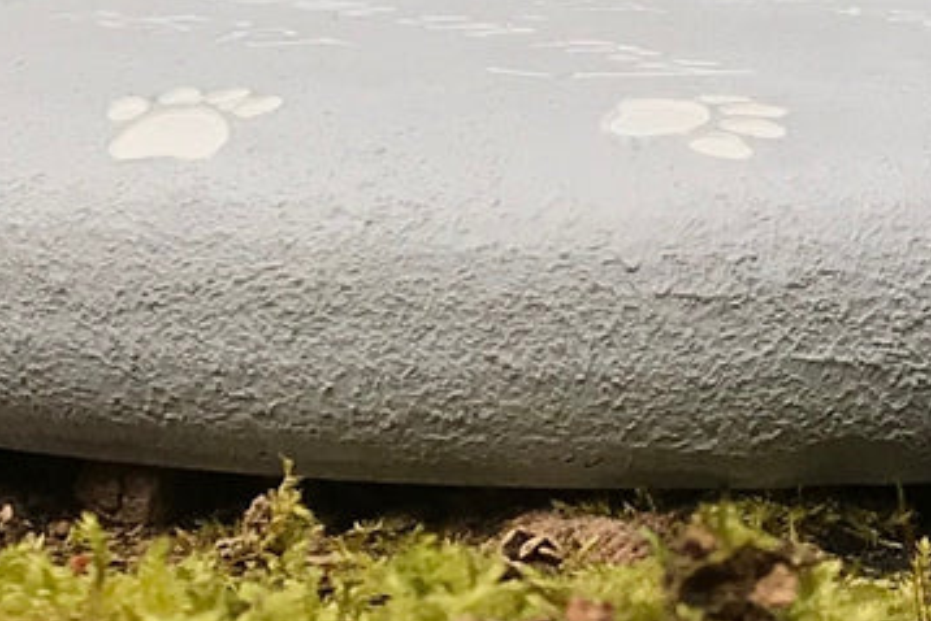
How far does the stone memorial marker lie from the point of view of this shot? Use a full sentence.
From the viewpoint of this photo, the stone memorial marker is 14.6 inches away.
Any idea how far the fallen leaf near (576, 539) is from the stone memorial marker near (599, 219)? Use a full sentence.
The real-world distance between the fallen leaf near (576, 539) and the stone memorial marker near (599, 219) is approximately 1.4 inches.
